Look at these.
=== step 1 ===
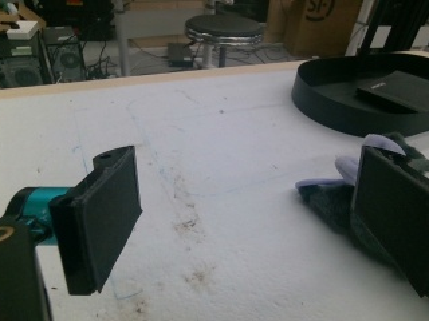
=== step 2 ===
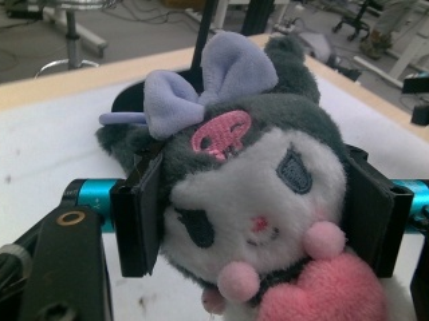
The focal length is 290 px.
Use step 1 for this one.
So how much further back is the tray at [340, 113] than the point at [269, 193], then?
approx. 2.8 inches
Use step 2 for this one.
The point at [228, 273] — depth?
approx. 3.1 inches
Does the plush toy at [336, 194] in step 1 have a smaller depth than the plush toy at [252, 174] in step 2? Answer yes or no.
no
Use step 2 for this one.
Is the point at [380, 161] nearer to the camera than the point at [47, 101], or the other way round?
the point at [47, 101]
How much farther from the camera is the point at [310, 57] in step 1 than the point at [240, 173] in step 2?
96.8 inches
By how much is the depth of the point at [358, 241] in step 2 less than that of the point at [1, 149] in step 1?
6.3 inches
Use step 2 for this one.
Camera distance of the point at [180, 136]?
approx. 3.9 inches
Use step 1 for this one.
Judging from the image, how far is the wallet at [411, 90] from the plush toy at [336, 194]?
approx. 10.8 inches
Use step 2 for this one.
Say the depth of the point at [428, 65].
approx. 111.7 inches
